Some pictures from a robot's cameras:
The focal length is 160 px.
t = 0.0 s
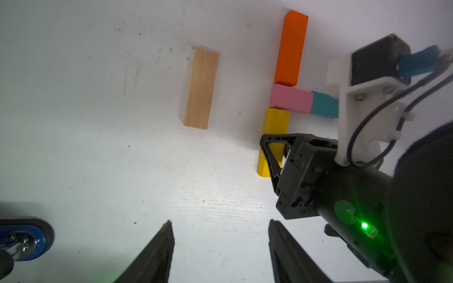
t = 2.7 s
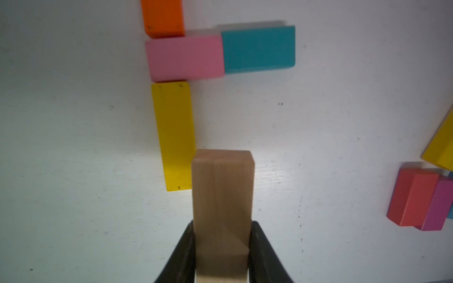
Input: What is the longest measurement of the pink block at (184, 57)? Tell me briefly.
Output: Roughly 5.9 cm.
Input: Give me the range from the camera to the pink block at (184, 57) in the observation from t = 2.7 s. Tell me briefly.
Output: About 12.4 cm from the camera.
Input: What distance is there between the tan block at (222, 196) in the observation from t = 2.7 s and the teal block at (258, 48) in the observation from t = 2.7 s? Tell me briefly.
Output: approx 10.9 cm
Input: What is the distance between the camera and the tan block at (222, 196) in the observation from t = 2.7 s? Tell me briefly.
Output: About 7.3 cm.
